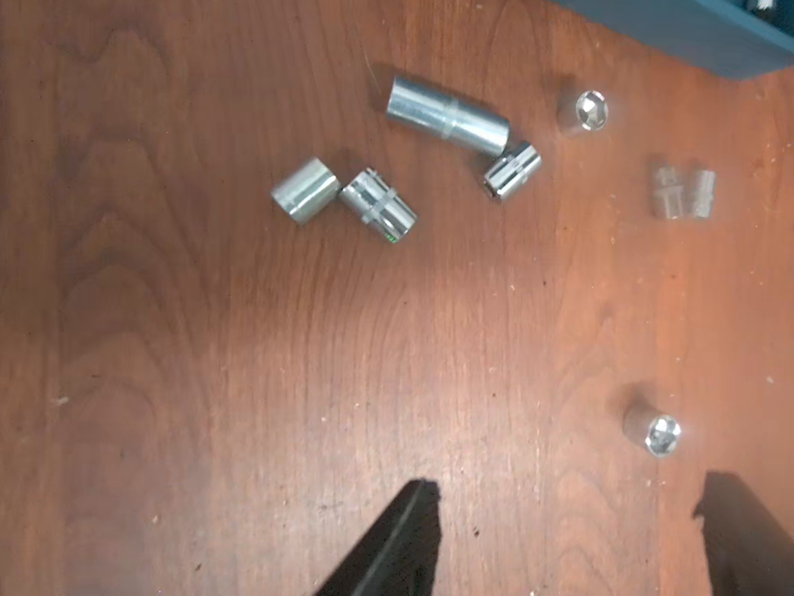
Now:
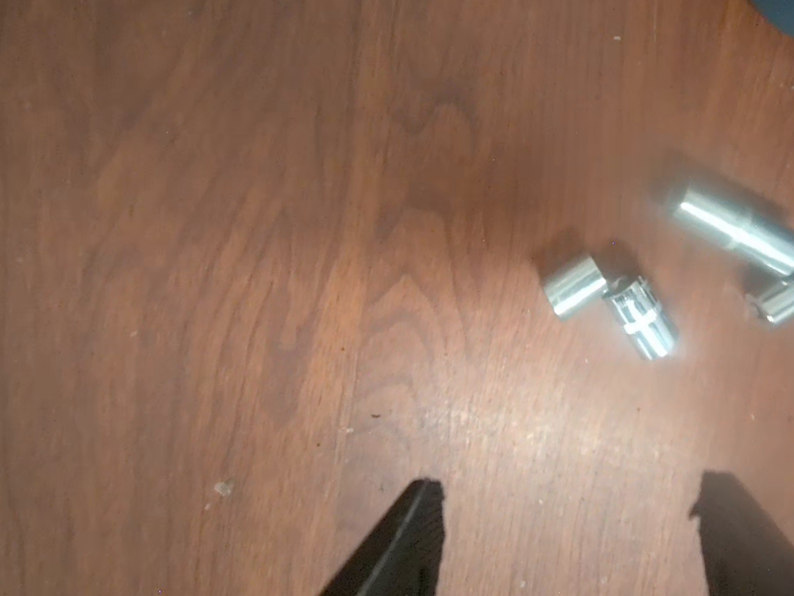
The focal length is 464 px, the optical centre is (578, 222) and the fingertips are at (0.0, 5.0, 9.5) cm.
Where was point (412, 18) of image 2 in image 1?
out of view
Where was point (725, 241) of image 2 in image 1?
[439, 130]
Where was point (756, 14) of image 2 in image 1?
out of view
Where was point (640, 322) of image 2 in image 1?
[378, 203]
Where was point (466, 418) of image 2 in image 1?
[217, 353]
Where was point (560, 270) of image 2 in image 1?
[289, 176]
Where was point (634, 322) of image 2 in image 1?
[374, 205]
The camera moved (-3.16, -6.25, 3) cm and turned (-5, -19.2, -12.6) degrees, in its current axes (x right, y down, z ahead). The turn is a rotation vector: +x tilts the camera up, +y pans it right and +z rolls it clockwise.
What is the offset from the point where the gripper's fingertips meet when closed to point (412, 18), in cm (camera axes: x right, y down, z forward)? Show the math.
In image 1: out of view, so can't triangulate
Depth ≈ 15.1 cm
Right of the camera ≈ -5.4 cm
Down from the camera ≈ -6.2 cm
From the fingertips = (right, down, depth) - fingertips = (-5.4, -6.2, 15.1) - (0.0, 5.0, 9.5) = (-5.4, -11.2, 5.6) cm
Between the fingers? no
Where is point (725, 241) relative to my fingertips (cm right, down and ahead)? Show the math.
In image 1: (439, 130)
Lens distortion: small
With the camera's turn undone = (439, 130) rotated by (5, 19.2, 12.6) degrees = (623, 80)
Shift in y = 80 - 241 = -161 px
Pixels from centre = 80 - 222 = -142 px
Depth = (focal length × move down - pixels from centre × move ahead) / shift = (464 × (-6.25) - (-142) × 3) / (-161) = (-2900 - (-426)) / (-161) = -2474 / (-161) = 15.4 cm
Right of the camera = (x - centre x) × depth / focal length = (725 - 578) × 15.4 / 464 = 4.9 cm
Down from the camera = (y - centre y) × depth / focal length = (241 - 222) × 15.4 / 464 = 0.6 cm
From the fingertips = (right, down, depth) - fingertips = (4.9, 0.6, 15.4) - (0.0, 5.0, 9.5) = (4.9, -4.4, 5.9) cm
Between the fingers? no
